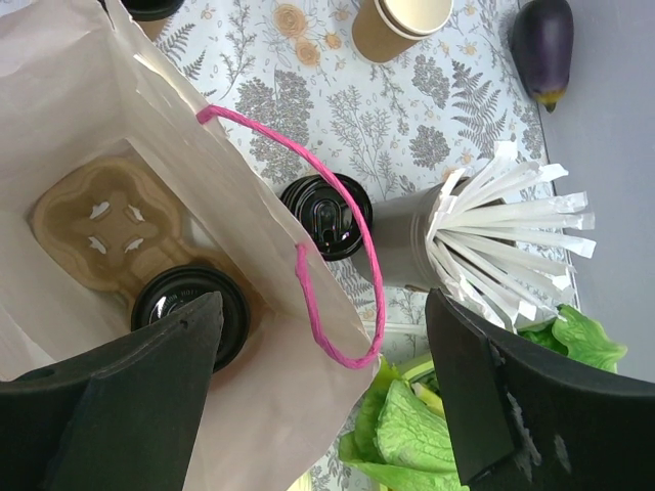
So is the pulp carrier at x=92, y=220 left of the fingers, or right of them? left
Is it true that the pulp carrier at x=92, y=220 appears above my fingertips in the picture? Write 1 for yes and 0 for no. 1
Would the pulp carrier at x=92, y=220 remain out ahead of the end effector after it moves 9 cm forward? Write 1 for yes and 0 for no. 1
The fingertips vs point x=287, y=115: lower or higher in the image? lower
